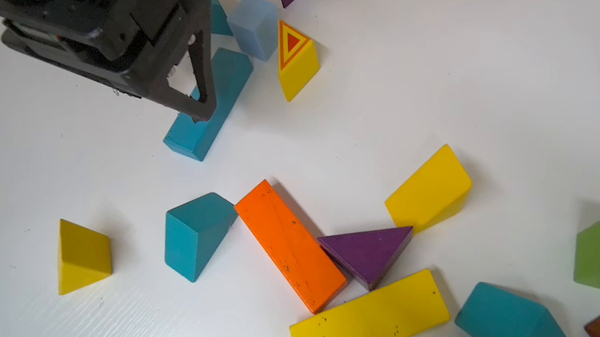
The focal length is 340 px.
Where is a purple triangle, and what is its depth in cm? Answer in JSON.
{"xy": [366, 253], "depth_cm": 19.9}
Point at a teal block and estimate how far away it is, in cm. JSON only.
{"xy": [505, 320], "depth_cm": 18.5}
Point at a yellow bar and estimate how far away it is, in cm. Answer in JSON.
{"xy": [346, 333], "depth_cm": 20.0}
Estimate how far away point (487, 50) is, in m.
0.27
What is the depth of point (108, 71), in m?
0.16
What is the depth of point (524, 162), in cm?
23.4
